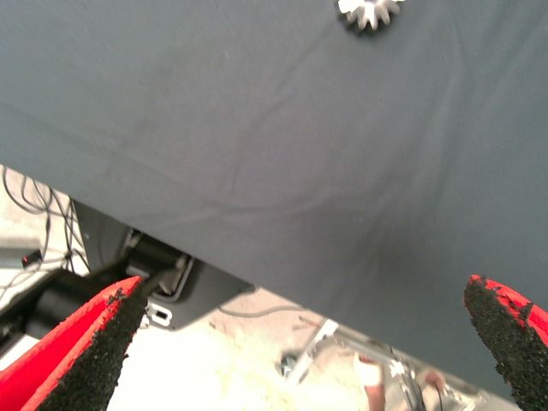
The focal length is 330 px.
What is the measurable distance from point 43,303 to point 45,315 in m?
0.020

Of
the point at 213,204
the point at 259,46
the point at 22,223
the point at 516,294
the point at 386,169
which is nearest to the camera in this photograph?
the point at 516,294

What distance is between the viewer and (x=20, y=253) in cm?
123.3

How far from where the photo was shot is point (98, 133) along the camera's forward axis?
31.3 cm

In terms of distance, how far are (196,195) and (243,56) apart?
0.453ft

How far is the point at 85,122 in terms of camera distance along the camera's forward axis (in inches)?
12.20

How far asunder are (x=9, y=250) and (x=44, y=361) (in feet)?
4.997

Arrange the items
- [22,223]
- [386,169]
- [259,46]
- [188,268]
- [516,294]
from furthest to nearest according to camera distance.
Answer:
[22,223], [188,268], [386,169], [259,46], [516,294]

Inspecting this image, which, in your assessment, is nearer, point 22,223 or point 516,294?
point 516,294

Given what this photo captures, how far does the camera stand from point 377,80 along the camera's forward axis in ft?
0.939

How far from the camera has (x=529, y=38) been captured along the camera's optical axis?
269mm

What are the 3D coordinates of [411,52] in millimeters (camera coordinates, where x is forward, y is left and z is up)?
(277, -112, 126)

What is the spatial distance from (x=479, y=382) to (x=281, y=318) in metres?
1.027

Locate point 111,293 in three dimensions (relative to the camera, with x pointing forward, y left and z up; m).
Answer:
(0.084, 0.043, -0.024)

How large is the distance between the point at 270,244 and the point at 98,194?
181 mm

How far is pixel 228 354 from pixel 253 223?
1.228 m

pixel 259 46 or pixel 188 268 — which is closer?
pixel 259 46

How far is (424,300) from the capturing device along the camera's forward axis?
348mm

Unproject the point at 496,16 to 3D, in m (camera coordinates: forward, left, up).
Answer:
(0.266, -0.177, 0.150)

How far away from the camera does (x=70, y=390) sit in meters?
0.063

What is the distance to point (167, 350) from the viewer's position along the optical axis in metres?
1.363

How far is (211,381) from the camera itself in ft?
4.570

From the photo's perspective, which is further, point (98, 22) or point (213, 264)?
point (213, 264)
